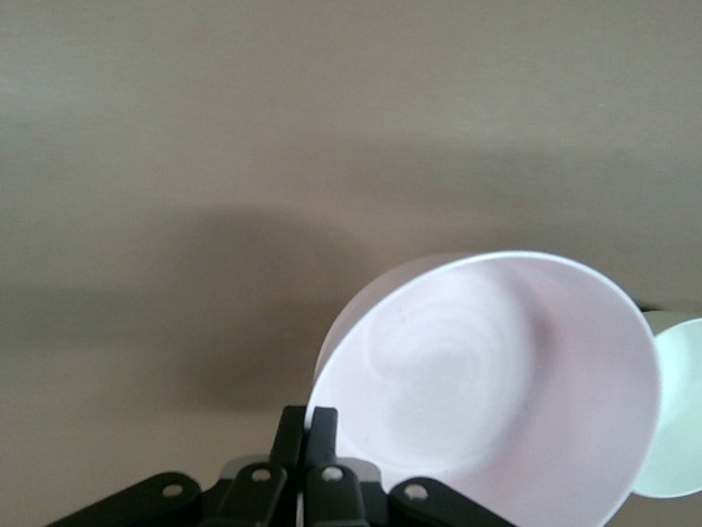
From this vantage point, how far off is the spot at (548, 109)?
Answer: 28.5 cm
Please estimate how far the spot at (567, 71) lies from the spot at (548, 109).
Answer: 2.3 cm
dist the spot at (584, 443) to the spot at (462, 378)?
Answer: 4.8 cm
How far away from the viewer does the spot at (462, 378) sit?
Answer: 19.9 cm
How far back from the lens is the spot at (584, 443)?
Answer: 18.2 cm
